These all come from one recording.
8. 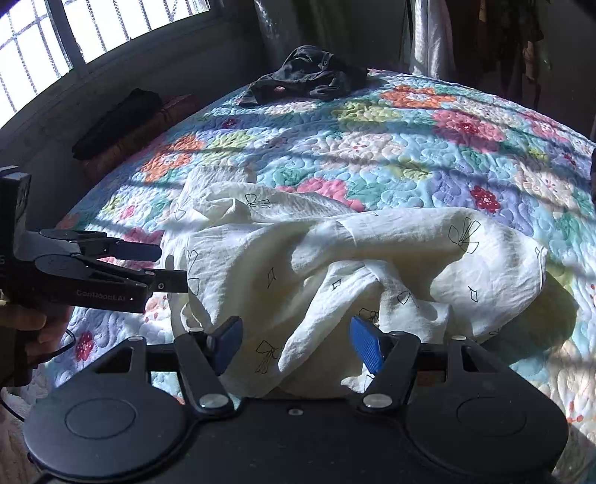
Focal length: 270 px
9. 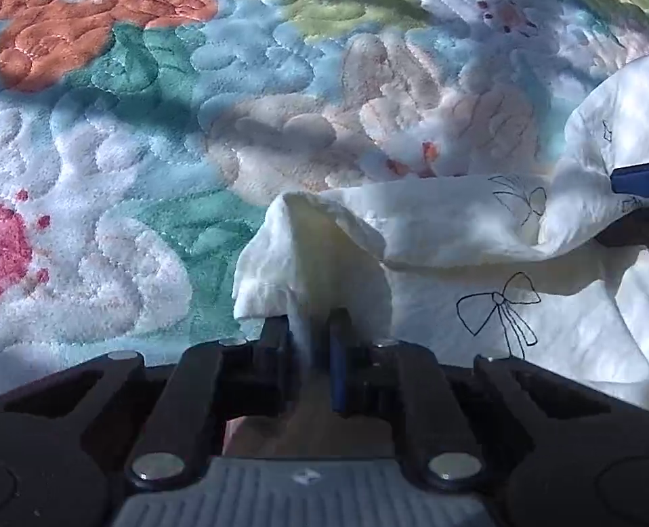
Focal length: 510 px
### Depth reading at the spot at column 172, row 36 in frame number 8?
78.5 cm.

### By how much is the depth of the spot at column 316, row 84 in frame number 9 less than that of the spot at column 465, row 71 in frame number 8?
46.3 cm.

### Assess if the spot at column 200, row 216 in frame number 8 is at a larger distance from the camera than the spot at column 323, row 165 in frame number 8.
No.

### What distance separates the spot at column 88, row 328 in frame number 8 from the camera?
31.6 cm.

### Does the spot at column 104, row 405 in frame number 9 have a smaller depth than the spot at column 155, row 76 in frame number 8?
Yes.

